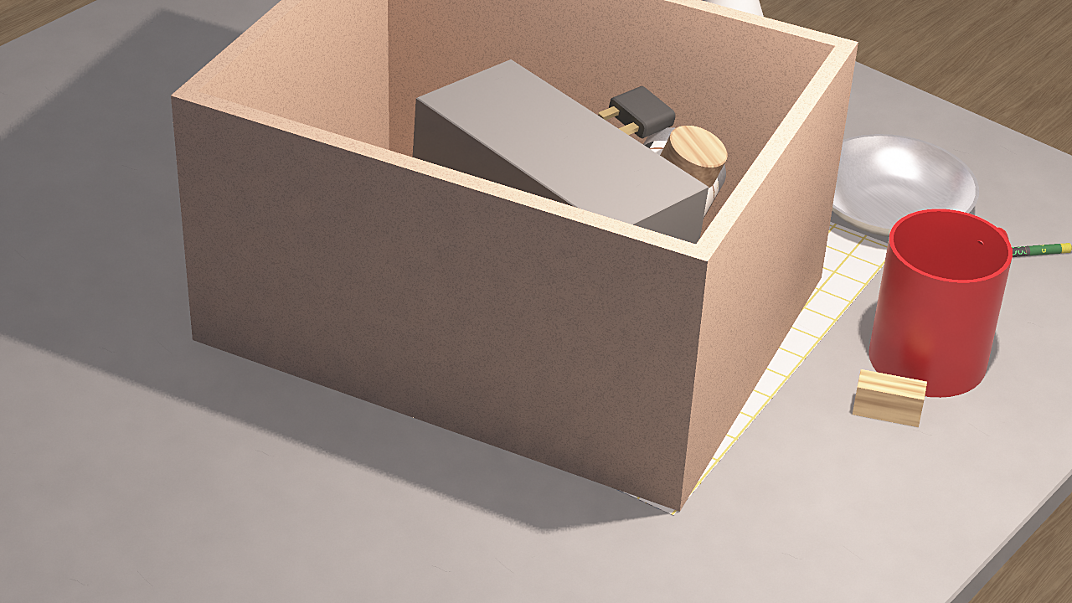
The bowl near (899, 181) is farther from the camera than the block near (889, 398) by 0.8 feet.
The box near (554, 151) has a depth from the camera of 4.7 feet.
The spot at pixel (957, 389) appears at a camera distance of 5.0 feet.
